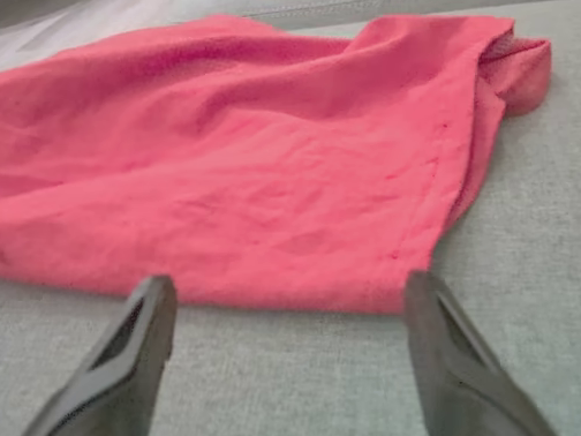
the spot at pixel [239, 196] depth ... 0.23 meters
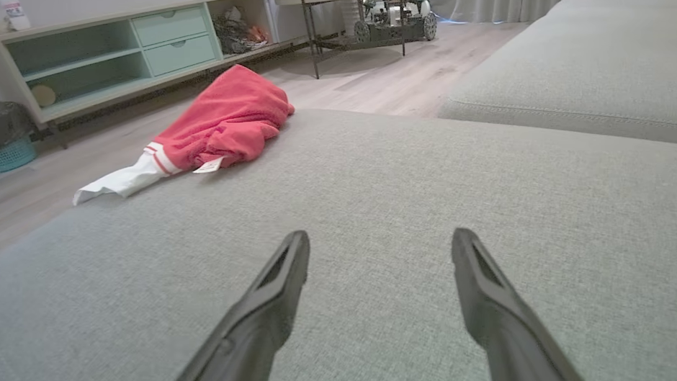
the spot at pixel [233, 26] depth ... 2.60 meters
